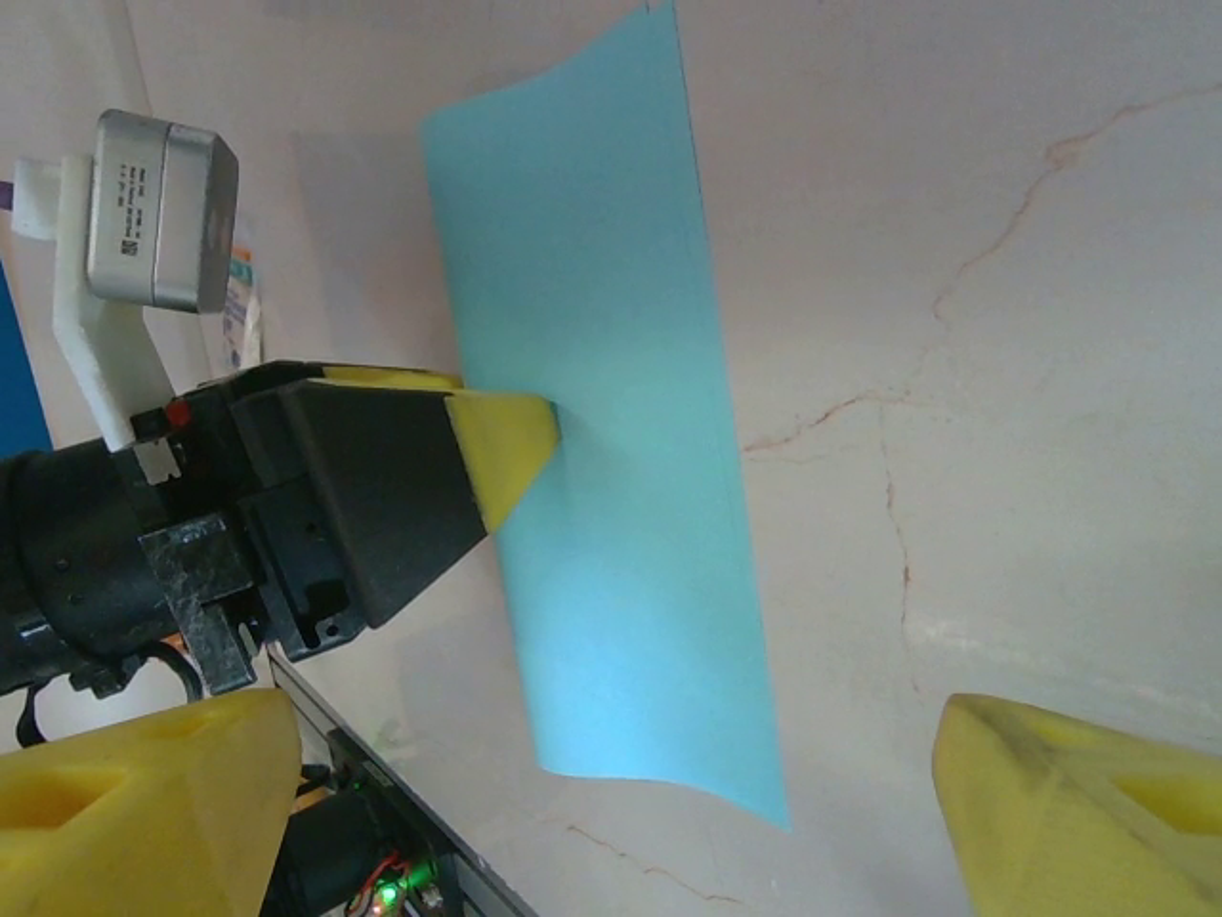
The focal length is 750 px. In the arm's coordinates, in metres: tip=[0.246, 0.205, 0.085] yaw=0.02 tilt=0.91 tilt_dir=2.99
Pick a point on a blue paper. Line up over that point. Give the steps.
Blue paper: pixel (562, 172)
Where the gripper would land: (935, 561)
Gap right in the image ≈ -0.116 m
Gap up in the image ≈ 0.070 m
Image right, in the arm's axes = (cos(yaw), sin(yaw)) = (cos(0.02), sin(0.02)) = (1.000, 0.020)
Image up, in the arm's axes = (-sin(yaw), cos(yaw)) = (-0.020, 1.000)
Move = gap right × image right + gap up × image up = -0.116 × (1.000, 0.020) + 0.070 × (-0.020, 1.000) = (-0.117, 0.068) m
New position = tip + move = (0.246, 0.205) + (-0.117, 0.068) = (0.129, 0.273) m
Length of the move = √((-0.117)² + 0.068²) = 0.135 m
Already lined up (within 0.02 m)? 0.135 ≥ 0.02, so no
